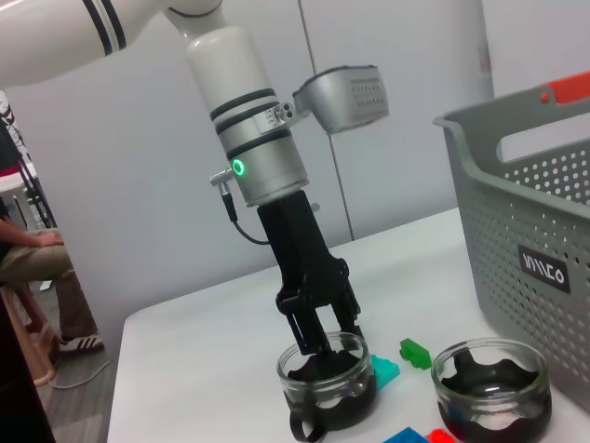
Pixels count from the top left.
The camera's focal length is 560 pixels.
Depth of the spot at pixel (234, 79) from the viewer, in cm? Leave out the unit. 44.9
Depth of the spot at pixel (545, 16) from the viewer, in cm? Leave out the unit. 70.5
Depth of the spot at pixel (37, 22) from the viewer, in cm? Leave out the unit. 39.9
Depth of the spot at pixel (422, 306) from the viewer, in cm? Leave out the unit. 60.4
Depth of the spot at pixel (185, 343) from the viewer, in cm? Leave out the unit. 67.0
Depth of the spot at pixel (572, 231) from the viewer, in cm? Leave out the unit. 33.6
